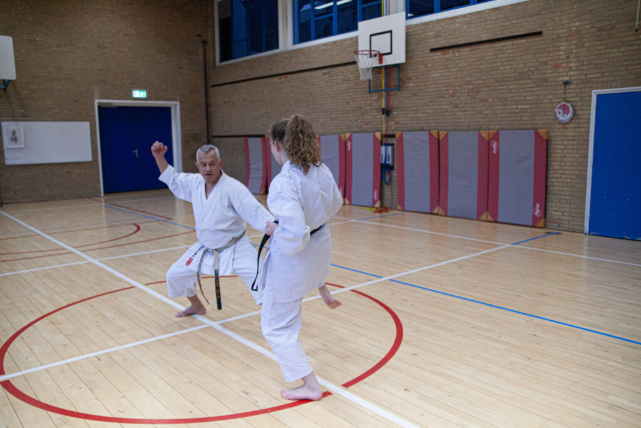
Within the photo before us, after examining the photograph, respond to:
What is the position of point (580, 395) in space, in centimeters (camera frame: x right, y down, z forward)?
(172, 120, 324)

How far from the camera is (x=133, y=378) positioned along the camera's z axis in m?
3.58

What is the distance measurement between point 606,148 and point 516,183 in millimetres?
1661

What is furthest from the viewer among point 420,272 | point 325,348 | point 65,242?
point 65,242

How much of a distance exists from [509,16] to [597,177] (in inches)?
136

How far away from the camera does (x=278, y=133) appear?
3016 mm

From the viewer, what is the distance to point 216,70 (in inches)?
659

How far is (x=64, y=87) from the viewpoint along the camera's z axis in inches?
560

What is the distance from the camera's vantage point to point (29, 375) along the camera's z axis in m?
3.63

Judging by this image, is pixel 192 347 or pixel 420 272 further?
pixel 420 272

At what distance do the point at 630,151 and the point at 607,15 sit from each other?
2.27 m

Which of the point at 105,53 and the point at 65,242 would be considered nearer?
the point at 65,242

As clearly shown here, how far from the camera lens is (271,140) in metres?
3.03

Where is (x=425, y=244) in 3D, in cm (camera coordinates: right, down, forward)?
(172, 49, 806)

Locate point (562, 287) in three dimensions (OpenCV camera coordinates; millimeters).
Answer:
(2764, 837, 5609)

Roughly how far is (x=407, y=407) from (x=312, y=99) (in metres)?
11.3

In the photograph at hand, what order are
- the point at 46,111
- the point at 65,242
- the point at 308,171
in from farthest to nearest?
1. the point at 46,111
2. the point at 65,242
3. the point at 308,171

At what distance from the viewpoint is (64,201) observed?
14.2 metres

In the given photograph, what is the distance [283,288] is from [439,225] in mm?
7235

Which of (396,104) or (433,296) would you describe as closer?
(433,296)

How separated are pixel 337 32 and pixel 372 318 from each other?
9.89 metres

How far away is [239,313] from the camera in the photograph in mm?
4977

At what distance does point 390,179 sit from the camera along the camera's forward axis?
1176 cm
